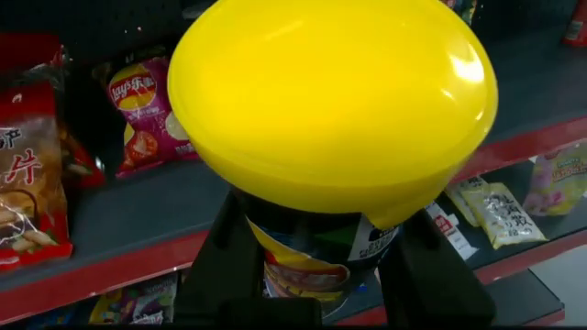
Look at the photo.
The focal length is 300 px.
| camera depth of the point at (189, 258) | 36.1 centimetres. |
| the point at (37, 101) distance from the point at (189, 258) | 34.2 centimetres. |
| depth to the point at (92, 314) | 72.7 centimetres. |
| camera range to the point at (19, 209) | 36.5 centimetres. |
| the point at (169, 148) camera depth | 46.8 centimetres. |
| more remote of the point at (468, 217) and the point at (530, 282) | The point at (530, 282). |
